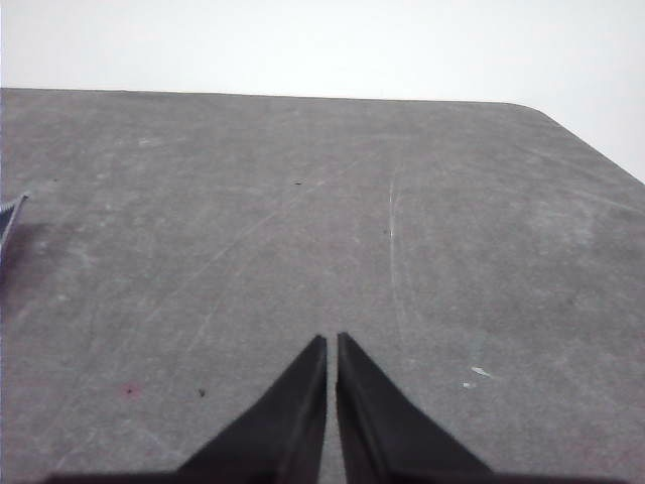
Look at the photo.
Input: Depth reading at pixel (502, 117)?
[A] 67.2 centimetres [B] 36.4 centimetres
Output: [A] 67.2 centimetres
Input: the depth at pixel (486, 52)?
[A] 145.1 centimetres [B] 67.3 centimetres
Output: [B] 67.3 centimetres
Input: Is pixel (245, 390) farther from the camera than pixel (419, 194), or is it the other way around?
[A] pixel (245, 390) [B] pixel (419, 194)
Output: [B] pixel (419, 194)
